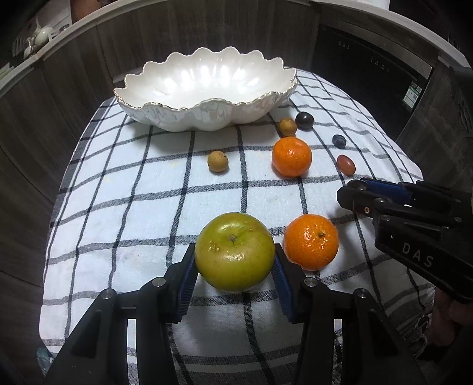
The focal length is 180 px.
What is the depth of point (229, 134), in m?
0.228
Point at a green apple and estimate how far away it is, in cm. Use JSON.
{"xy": [235, 249], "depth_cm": 8.8}
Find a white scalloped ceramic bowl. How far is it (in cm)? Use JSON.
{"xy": [206, 90], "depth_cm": 28.9}
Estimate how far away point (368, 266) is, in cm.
13.5
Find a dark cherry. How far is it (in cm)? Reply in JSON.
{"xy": [304, 120], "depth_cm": 22.6}
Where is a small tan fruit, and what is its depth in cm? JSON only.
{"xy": [217, 160], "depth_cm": 18.2}
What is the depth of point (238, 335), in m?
0.111
